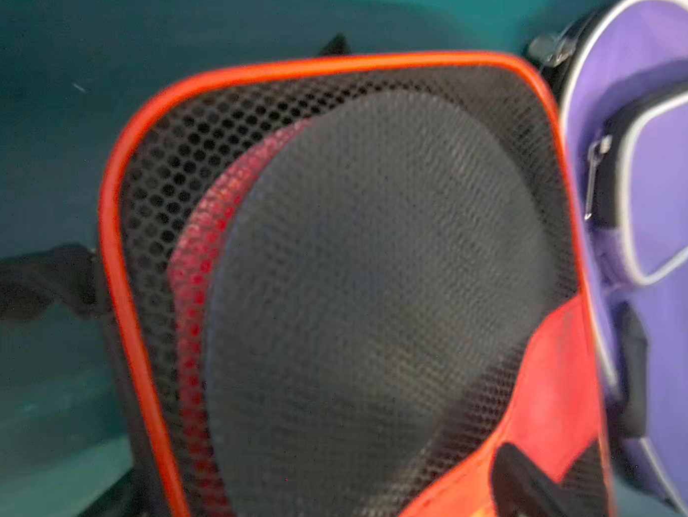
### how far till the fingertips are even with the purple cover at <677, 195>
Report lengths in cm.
In the gripper's forward direction, the gap from the tips to the purple cover at <677, 195> measures 10.9 cm.

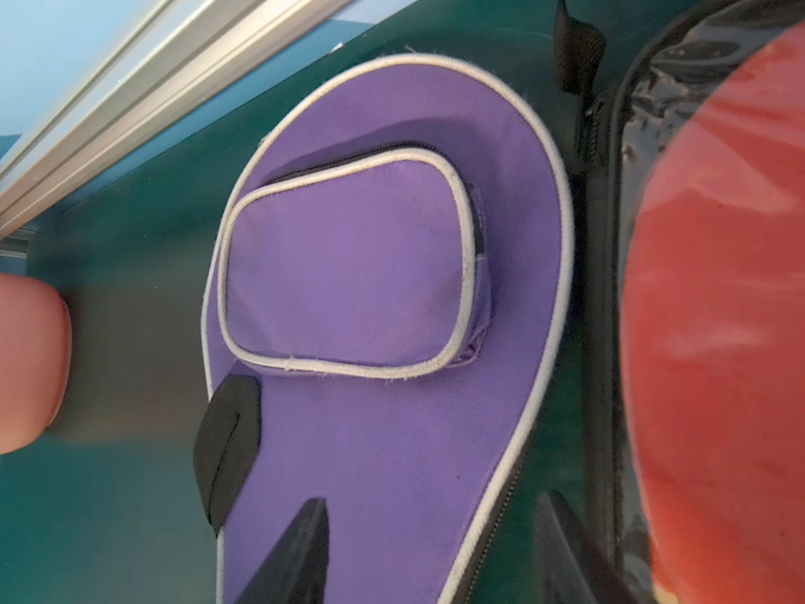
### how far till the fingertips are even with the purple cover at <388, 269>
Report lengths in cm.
In the gripper's forward direction, the gap from the tips to the purple cover at <388, 269> measures 9.5 cm.

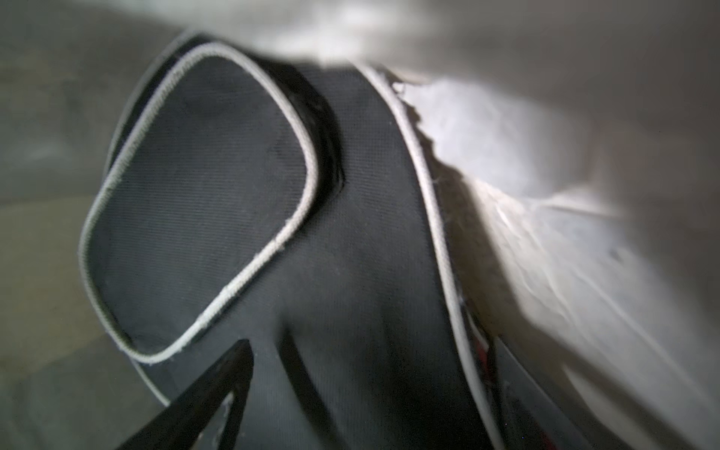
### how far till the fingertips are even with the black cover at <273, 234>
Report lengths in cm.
In the gripper's forward direction, the gap from the tips to the black cover at <273, 234> measures 2.4 cm.

